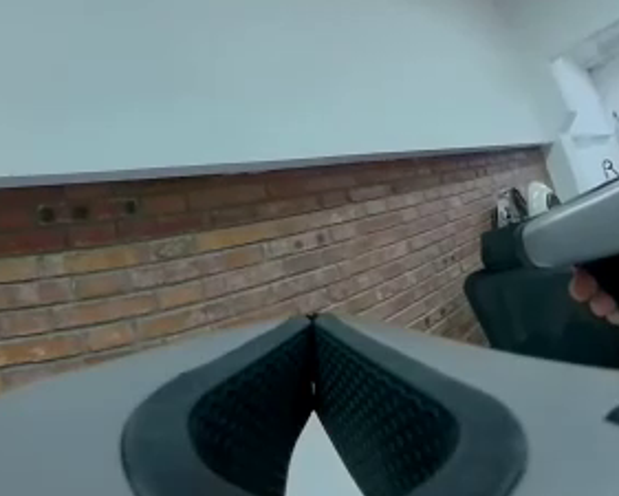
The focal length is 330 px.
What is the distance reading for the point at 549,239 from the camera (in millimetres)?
142

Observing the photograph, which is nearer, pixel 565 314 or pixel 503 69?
pixel 565 314

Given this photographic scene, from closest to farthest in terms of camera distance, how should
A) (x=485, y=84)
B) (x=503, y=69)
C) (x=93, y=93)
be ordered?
(x=93, y=93), (x=485, y=84), (x=503, y=69)

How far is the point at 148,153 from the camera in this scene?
63.7 centimetres

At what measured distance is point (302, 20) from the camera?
0.936 metres

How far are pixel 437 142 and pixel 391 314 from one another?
703 millimetres

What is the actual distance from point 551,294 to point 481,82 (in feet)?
4.436

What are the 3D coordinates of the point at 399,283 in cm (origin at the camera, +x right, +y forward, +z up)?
(32.2, 119.7, -13.3)

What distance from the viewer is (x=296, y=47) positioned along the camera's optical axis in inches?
35.64

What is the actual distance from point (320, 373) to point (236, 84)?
2.711 feet

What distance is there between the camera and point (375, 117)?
1.059 m

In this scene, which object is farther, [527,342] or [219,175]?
[527,342]

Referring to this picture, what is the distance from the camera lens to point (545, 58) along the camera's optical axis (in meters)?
2.273

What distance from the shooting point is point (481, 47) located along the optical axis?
1.845 m

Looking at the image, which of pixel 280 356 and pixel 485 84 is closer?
pixel 280 356

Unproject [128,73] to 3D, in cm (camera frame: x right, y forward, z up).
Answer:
(-41.3, 61.6, 37.2)

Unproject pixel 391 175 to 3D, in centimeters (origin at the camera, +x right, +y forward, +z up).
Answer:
(32.2, 125.8, 27.8)

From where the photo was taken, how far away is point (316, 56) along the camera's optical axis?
0.946 meters

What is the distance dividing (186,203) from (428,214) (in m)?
0.980

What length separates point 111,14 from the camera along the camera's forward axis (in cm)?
58.9

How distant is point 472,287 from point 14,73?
1.440 metres

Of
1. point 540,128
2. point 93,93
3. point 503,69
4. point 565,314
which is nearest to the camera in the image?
point 93,93

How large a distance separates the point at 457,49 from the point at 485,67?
0.357 metres
